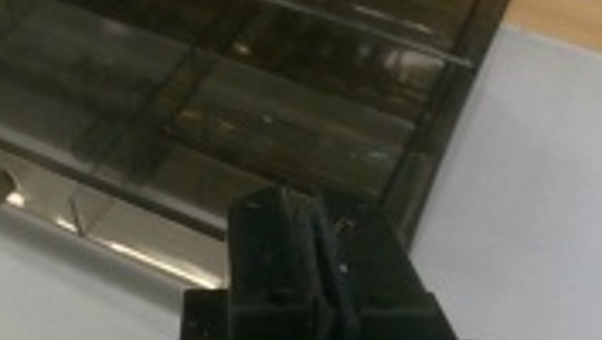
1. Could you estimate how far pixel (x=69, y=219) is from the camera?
19.3 centimeters
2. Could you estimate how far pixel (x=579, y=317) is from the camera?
28.0 centimeters
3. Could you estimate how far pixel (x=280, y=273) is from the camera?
8.7 centimeters
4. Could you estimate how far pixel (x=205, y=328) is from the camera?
8.6 centimeters
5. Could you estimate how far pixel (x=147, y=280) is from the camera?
27.1 centimeters
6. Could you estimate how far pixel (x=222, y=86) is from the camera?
24.4 centimeters
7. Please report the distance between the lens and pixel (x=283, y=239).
9.6 centimeters
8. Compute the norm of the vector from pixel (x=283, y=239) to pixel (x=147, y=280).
18.6 centimeters
